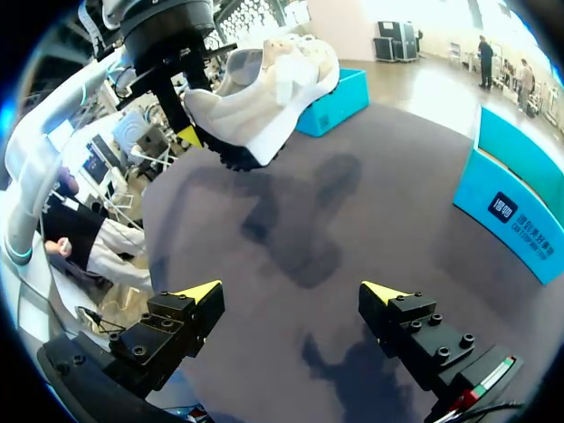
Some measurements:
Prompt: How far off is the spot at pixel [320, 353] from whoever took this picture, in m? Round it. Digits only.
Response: 0.22

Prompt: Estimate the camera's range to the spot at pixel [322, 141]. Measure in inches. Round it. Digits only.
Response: 20

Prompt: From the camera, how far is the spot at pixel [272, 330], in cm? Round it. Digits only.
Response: 27

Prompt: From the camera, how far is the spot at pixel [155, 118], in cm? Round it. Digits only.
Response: 238

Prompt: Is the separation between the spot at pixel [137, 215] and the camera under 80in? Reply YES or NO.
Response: NO.

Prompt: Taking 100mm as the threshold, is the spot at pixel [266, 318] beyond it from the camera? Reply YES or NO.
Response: YES.

